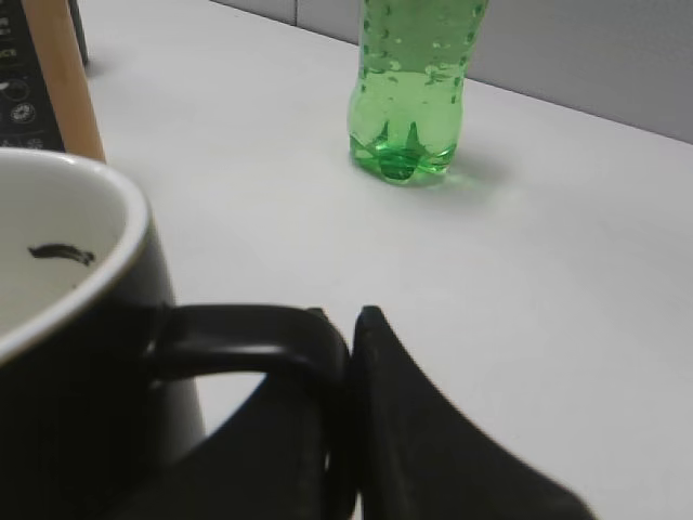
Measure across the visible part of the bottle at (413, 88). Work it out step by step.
Physical size ≈ 5.3 cm
Endpoints: (357, 81), (461, 94)
Size in the image = sqrt((461 - 357)^2 + (94 - 81)^2) = 105 px
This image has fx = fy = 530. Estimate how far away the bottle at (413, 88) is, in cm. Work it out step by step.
Distance from the camera = focal length * physical size / size in the image = 530 * 5.3 / 105 = 26.8 cm
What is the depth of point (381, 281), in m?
0.226
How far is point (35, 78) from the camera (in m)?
0.208
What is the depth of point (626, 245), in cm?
25.0
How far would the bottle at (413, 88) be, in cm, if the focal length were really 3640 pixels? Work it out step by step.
Distance from the camera = focal length * physical size / size in the image = 3640 * 5.3 / 105 = 183.7 cm
